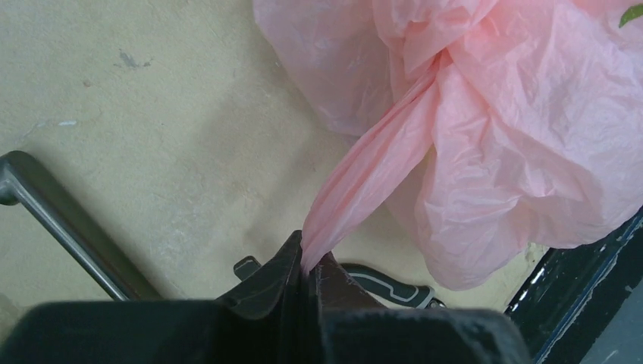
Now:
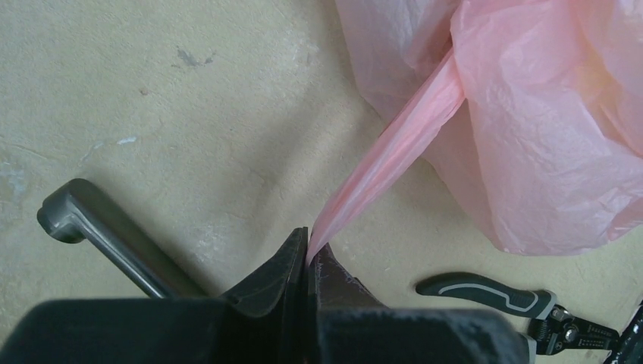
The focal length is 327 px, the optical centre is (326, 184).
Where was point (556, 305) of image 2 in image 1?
[434, 299]
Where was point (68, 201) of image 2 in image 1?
[6, 168]
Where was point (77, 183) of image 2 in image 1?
[18, 155]
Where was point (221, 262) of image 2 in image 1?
[144, 234]
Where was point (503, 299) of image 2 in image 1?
[388, 289]
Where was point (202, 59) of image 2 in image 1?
[141, 62]
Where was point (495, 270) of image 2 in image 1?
[385, 265]
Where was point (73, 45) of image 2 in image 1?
[24, 37]
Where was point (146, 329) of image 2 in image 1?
on the gripper
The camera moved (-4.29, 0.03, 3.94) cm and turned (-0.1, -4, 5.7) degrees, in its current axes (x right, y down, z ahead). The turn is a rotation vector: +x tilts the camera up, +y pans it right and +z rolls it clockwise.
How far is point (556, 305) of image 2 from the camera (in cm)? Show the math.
Same point in image 1: (434, 299)
Lens distortion: small
Without the rotation = (434, 299) rotated by (0.1, 4, -5.7) degrees = (471, 289)
Disparity in x = 471 - 556 = -85 px
Pixels from centre = 471 - 326 = 145 px
Depth = (focal length · move right - pixels from centre · move ahead) / disparity = (327 · (-4.29) - 145 · 3.94) / (-85) = (-1402.83 - 571.3) / (-85) = -1974.13 / (-85) = 23.2 cm
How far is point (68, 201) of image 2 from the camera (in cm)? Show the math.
Same point in image 1: (6, 168)
Lens distortion: small
Without the rotation = (6, 168) rotated by (0.1, 4, -5.7) degrees = (48, 197)
Disparity in x = 48 - 68 = -20 px
Pixels from centre = 48 - 326 = -278 px
Depth = (focal length · move right - pixels from centre · move ahead) / disparity = (327 · (-4.29) - (-278) · 3.94) / (-20) = (-1402.83 - (-1095.32)) / (-20) = -307.51 / (-20) = 15.4 cm
